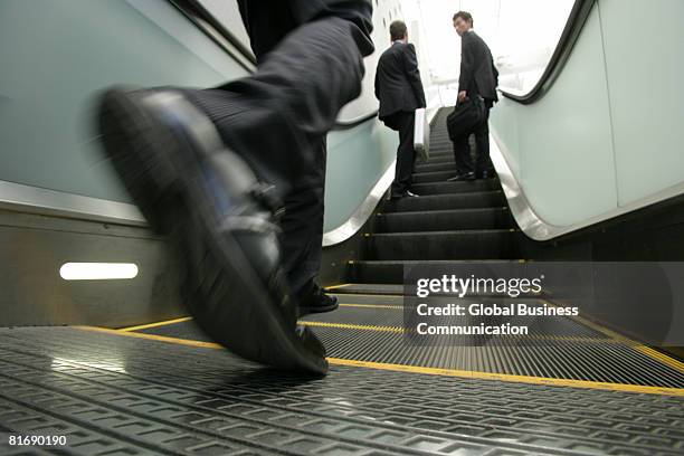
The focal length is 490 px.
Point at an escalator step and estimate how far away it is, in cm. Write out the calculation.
Location: (392, 269)
Endpoints: (348, 276), (515, 260)
Size in pixels = sqrt((515 - 348)^2 + (276 - 260)^2) = 168 px
Physical size ≈ 109.8 cm
Distance from the camera = focal length * physical size / size in pixels = 490 * 109.8 / 168 = 320.2 cm
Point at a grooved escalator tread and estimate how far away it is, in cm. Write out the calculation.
Location: (443, 220)
Endpoints: (373, 224), (511, 218)
Size in pixels = sqrt((511 - 373)^2 + (224 - 218)^2) = 138 px
Physical size ≈ 97.5 cm
Distance from the camera = focal length * physical size / size in pixels = 490 * 97.5 / 138 = 346.2 cm
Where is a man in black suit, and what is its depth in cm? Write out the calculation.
Location: (400, 101)
Endpoints: (398, 20), (402, 197)
Size in pixels = sqrt((402 - 398)^2 + (197 - 20)^2) = 177 px
Physical size ≈ 148.4 cm
Distance from the camera = focal length * physical size / size in pixels = 490 * 148.4 / 177 = 410.8 cm
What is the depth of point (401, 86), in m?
4.098
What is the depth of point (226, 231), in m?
0.818
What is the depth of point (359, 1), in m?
1.195
